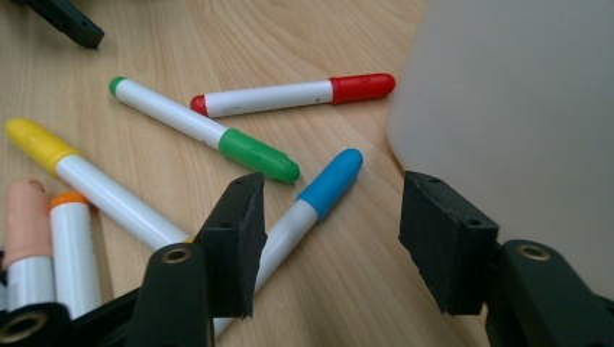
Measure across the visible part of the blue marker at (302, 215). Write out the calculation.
True size ≈ 1.4 cm
Edges: (291, 205), (312, 224)
Size in pixels = √((312 − 291)² + (224 − 205)²) = 28 px
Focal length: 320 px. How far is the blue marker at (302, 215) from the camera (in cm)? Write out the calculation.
Depth = focal length × true size / size in pixels = 320 × 1.4 / 28 = 16.0 cm
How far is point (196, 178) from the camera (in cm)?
17.6
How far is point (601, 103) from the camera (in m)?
0.078
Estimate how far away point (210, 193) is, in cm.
17.2
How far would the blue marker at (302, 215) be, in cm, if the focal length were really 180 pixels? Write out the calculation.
Depth = focal length × true size / size in pixels = 180 × 1.4 / 28 = 9.0 cm
